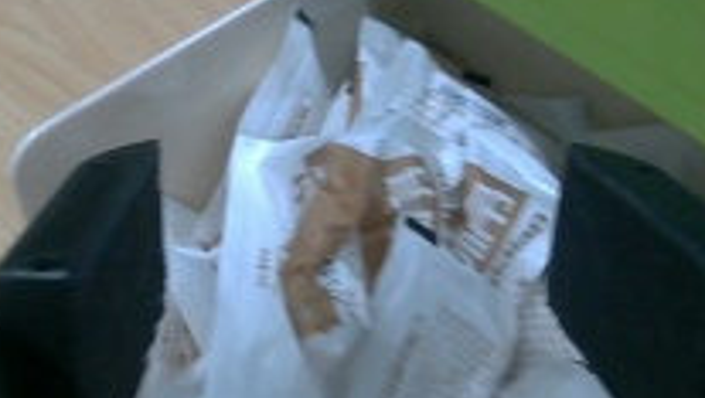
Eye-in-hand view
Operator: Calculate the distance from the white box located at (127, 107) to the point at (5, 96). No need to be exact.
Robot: 17 cm
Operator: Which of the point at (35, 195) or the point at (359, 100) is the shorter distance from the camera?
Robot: the point at (35, 195)
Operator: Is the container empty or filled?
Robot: filled with packets
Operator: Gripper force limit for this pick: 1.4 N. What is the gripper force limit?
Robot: 1.4 N
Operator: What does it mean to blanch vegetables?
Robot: boil briefly, then cool quickly
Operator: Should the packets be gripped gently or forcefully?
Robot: Gently
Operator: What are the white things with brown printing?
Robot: They are small white packets with brown printed labels.
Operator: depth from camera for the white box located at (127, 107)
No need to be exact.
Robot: 15 cm
